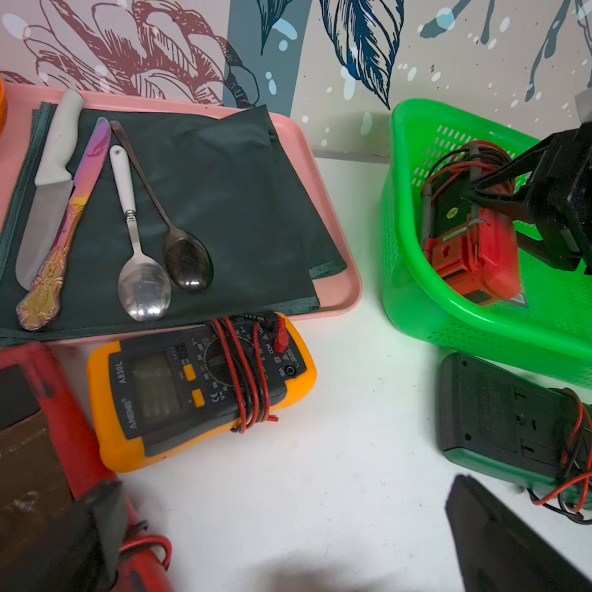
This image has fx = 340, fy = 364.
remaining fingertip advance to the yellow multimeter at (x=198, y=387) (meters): 0.101
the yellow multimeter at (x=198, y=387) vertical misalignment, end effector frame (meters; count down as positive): 0.052
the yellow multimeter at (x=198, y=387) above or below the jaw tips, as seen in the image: above
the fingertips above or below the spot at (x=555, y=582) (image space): above
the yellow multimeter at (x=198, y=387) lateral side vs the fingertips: left
